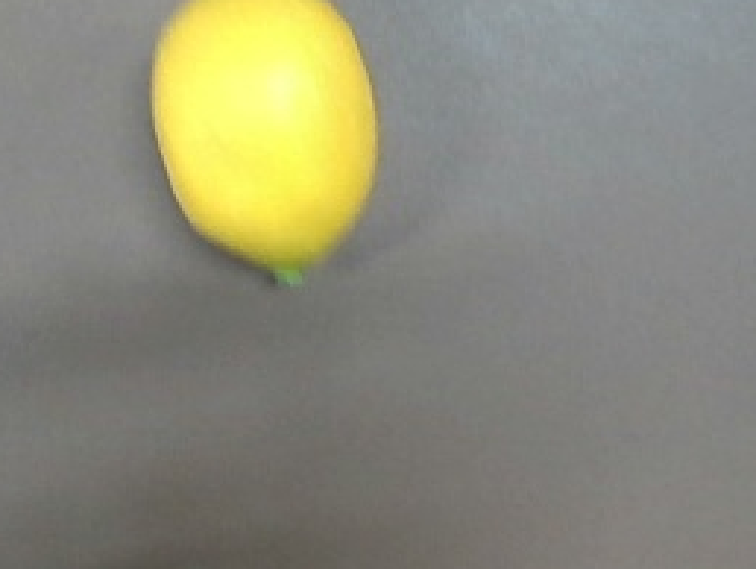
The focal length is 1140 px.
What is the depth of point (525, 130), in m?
0.359
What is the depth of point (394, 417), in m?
0.375
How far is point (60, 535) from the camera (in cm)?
38.2
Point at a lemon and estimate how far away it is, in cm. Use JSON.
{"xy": [265, 121], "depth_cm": 30.0}
